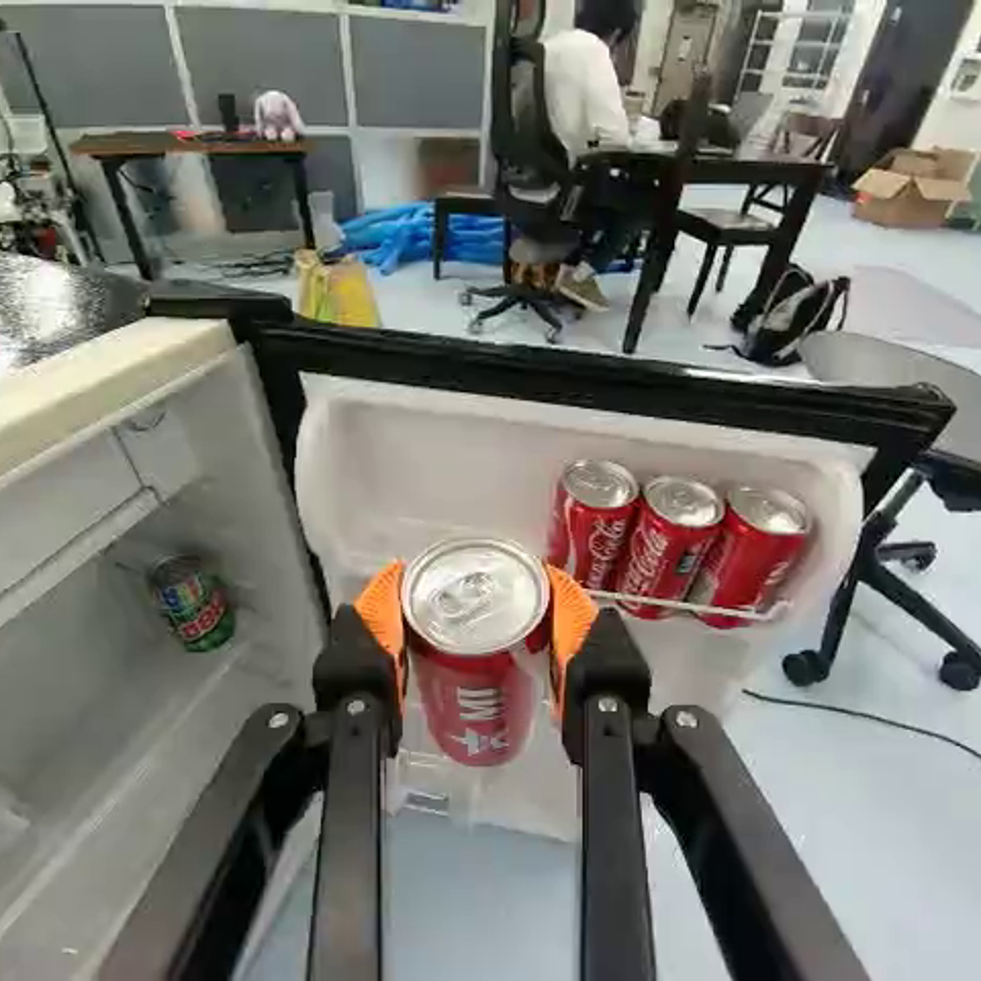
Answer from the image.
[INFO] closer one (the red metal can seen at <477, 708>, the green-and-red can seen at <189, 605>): the red metal can
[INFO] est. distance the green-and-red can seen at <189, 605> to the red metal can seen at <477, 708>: 46 centimeters
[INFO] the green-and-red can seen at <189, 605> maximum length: 12 centimeters
